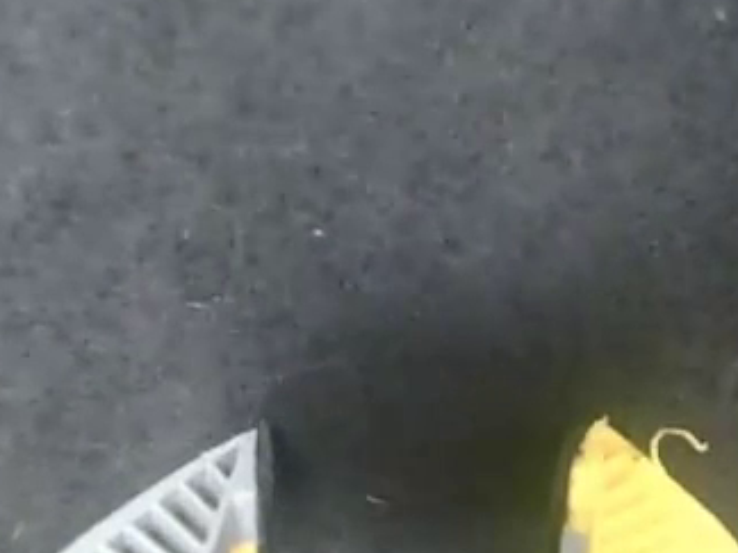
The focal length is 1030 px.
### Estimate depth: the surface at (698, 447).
It's about 124 mm away.

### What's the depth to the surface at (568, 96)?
Close to 108 mm.

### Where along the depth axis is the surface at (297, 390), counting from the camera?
It's roughly 119 mm from the lens.

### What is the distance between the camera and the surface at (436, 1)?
I'd say 104 mm.

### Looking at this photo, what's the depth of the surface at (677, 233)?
It's 114 mm away.

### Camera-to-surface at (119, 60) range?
I'd estimate 106 mm.

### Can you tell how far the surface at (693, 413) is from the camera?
Estimated at 122 mm.

